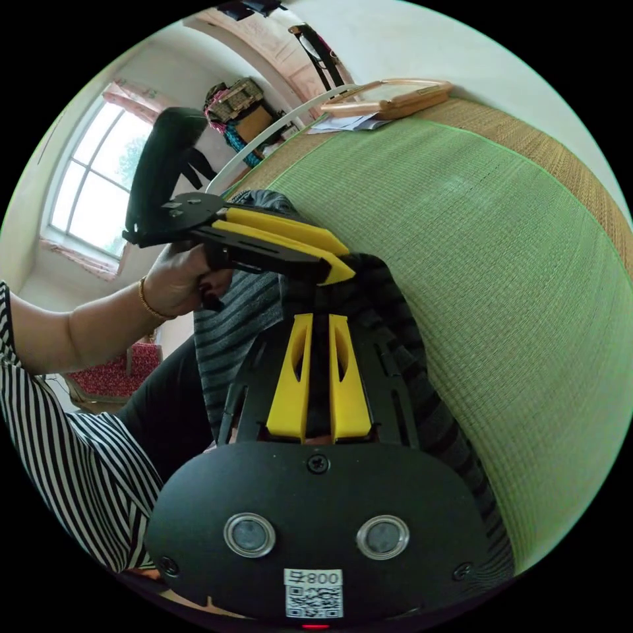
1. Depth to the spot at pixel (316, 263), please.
11.6 centimeters.
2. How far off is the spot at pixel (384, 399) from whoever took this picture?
6.9 centimeters.
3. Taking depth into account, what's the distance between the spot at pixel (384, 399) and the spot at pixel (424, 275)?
15.6 centimeters.
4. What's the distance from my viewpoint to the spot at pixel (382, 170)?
24.4 centimeters.
